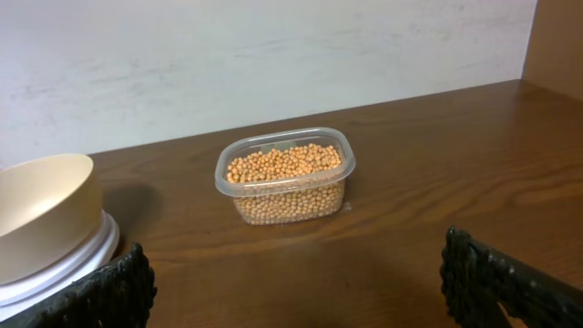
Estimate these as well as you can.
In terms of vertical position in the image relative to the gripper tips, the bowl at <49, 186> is further up.
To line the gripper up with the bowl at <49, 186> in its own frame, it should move 30.5 centimeters to the left and 11.0 centimeters down.
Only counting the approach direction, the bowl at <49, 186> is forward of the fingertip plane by 25.1 centimeters.
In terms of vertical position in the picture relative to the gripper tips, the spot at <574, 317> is further down.
